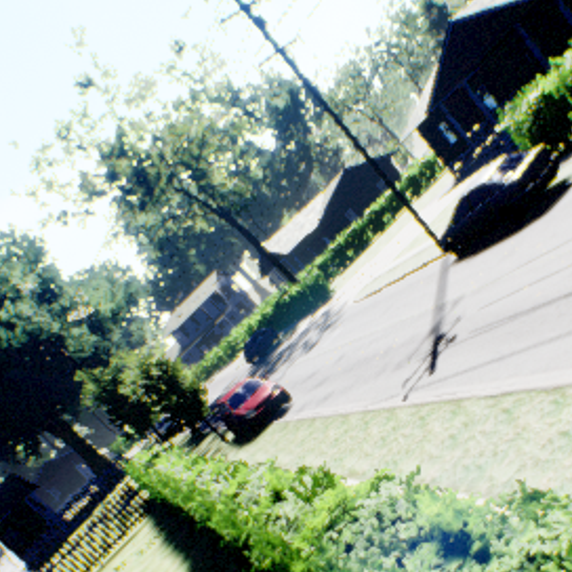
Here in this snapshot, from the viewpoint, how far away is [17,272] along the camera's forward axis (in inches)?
2915

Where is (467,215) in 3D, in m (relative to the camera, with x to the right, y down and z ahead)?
(5.72, -2.05, 21.09)

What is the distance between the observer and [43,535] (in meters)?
50.4

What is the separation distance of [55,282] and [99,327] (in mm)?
6523

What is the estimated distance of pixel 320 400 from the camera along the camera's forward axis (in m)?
20.5

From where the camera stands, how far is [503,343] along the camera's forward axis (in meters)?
11.9

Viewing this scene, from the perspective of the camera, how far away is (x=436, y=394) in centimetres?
1244

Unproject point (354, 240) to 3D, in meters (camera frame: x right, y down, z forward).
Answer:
(6.48, -3.61, 62.29)

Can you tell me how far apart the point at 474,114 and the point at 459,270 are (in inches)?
1077

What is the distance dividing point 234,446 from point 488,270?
1234 cm

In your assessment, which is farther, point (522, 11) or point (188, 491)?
point (522, 11)

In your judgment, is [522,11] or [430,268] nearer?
[430,268]

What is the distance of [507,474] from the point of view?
24.5ft

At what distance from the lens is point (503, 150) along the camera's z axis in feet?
119

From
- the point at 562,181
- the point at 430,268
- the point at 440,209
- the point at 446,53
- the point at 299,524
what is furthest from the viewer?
the point at 440,209

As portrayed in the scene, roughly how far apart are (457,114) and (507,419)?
40.6 meters

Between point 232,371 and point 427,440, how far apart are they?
55.1 meters

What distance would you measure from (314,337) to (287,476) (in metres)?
27.2

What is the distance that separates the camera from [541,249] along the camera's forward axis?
1528 centimetres

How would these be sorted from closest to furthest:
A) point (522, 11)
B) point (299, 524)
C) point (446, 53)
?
point (299, 524) → point (522, 11) → point (446, 53)

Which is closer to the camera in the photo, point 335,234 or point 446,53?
point 446,53

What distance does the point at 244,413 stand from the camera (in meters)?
23.7

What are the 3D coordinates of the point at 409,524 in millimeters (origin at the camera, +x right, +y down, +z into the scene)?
(885, 1714, 4536)
